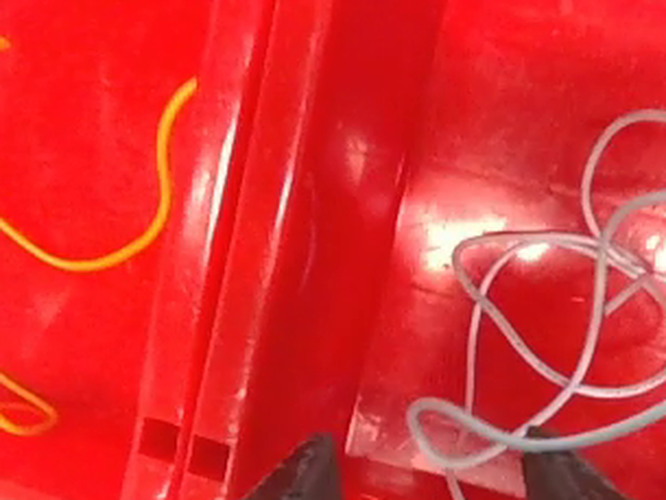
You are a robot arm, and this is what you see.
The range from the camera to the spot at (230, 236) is 14 centimeters.
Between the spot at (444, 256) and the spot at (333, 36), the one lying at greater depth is the spot at (444, 256).
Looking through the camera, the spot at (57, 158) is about 23 centimeters away.
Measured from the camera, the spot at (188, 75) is 22 centimeters away.
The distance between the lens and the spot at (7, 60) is 24 centimeters.
